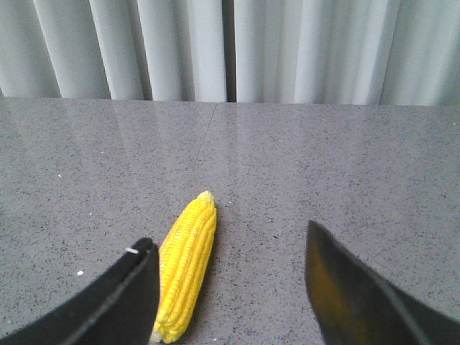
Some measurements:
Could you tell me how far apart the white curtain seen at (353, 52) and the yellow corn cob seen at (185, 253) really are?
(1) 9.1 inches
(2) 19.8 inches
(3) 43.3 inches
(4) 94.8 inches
(2) 19.8 inches
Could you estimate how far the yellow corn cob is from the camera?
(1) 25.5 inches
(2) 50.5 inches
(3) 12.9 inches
(3) 12.9 inches
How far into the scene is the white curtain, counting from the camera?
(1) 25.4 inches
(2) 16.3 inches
(1) 25.4 inches
